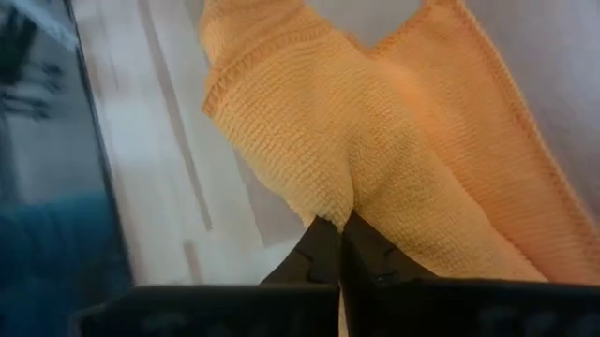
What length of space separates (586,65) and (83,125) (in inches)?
16.20

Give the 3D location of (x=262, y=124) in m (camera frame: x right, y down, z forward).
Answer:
(-0.012, -0.015, 0.100)

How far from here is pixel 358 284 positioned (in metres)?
0.07

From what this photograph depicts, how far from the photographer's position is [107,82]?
0.992 ft

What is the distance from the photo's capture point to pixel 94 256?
29.3 cm

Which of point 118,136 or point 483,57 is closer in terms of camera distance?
point 483,57

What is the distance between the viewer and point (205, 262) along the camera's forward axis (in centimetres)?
22.1

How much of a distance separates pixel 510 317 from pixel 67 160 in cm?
43.0

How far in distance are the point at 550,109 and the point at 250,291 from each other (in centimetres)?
12.3

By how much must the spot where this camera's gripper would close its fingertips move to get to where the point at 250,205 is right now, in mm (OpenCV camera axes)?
(-41, 4, 84)

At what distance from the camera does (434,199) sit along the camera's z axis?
0.11 m

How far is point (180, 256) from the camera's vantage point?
0.24 meters

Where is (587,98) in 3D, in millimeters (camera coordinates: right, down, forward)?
(96, -24, 100)

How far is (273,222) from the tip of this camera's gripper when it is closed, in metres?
0.08

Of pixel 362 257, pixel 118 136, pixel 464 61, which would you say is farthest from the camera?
pixel 118 136

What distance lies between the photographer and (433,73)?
125mm

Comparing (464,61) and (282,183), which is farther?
(464,61)

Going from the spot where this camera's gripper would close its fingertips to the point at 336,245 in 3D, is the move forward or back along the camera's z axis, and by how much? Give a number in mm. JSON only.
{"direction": "back", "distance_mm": 31}

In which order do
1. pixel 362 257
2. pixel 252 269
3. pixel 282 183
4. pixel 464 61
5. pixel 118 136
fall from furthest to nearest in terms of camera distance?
pixel 118 136 > pixel 252 269 > pixel 464 61 > pixel 282 183 > pixel 362 257

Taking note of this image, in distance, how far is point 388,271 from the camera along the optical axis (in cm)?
6.3

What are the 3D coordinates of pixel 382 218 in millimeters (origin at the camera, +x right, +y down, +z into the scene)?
(29, 17, 107)

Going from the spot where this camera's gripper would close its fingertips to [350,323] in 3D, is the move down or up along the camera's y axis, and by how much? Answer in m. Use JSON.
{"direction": "down", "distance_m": 0.022}

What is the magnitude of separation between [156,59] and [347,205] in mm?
227

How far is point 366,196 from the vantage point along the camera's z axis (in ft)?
0.35

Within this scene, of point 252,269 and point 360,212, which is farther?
point 252,269

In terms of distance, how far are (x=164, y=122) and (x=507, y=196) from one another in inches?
9.23

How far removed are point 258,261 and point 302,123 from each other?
0.12 m
